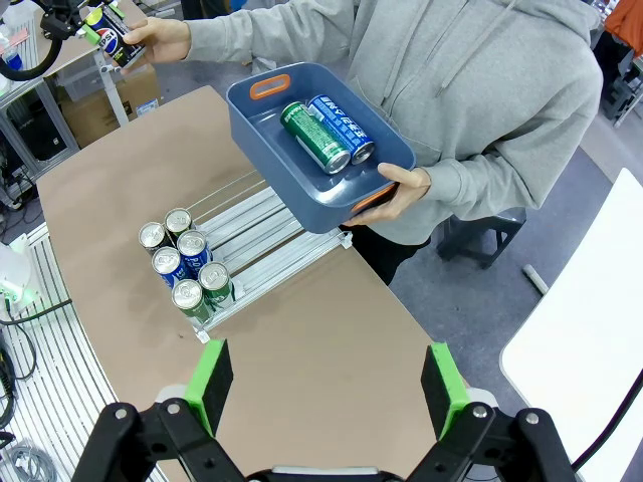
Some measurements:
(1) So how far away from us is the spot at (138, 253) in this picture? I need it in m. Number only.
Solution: 0.732
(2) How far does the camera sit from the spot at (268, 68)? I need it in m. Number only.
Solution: 2.185
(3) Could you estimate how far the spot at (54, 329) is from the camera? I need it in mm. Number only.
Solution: 747
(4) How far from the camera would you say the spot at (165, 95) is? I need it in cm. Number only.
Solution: 212.5
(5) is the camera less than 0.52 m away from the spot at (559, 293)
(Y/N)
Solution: N
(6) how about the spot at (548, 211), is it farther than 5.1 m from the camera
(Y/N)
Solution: N
